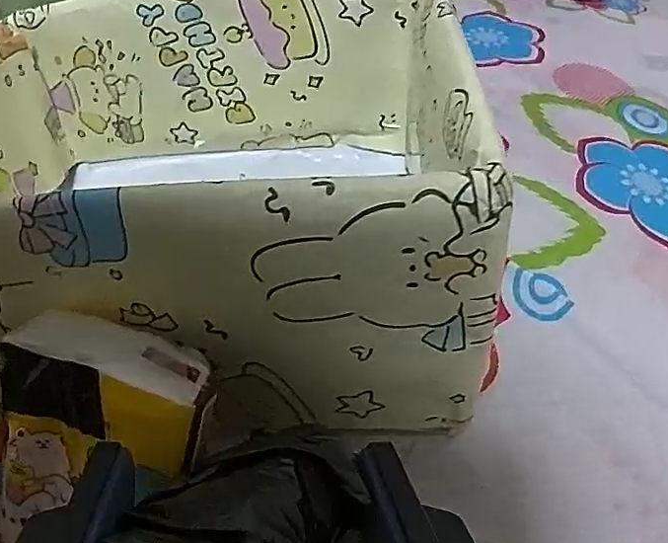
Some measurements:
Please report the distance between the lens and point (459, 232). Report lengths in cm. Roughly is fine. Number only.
12

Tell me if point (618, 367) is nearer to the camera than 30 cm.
yes

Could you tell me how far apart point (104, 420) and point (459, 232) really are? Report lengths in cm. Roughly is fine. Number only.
9

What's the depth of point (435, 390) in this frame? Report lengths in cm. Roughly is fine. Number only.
16

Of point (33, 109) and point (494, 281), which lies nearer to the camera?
point (494, 281)

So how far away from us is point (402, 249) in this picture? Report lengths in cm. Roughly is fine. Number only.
13

